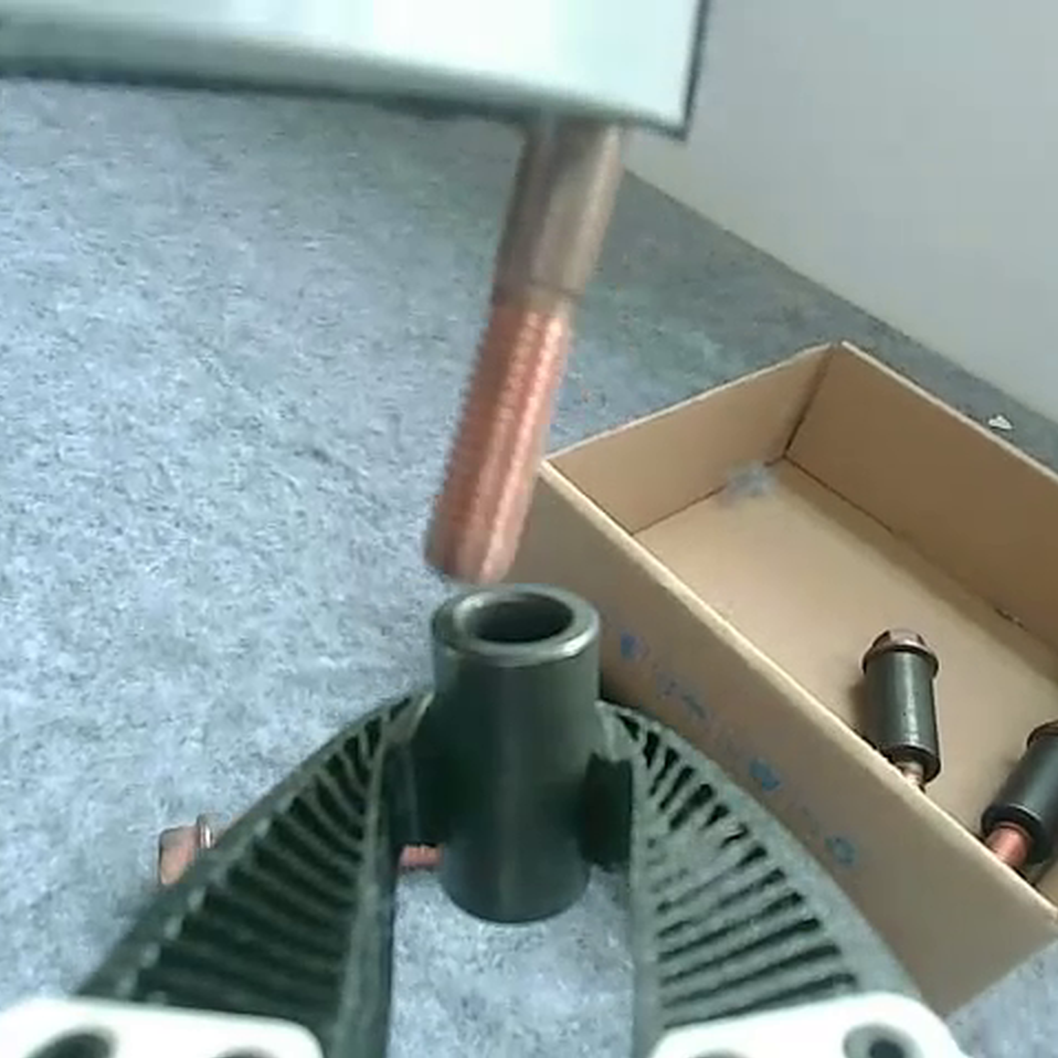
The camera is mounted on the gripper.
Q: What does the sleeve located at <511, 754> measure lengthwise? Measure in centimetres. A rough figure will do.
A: approximately 4 cm
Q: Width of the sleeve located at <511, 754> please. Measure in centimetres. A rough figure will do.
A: approximately 2 cm
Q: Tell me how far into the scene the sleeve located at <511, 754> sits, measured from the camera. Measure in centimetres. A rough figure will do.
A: approximately 10 cm
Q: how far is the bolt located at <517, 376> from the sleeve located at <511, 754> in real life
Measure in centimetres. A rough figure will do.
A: approximately 4 cm
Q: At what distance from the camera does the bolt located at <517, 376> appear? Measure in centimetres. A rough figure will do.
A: approximately 9 cm
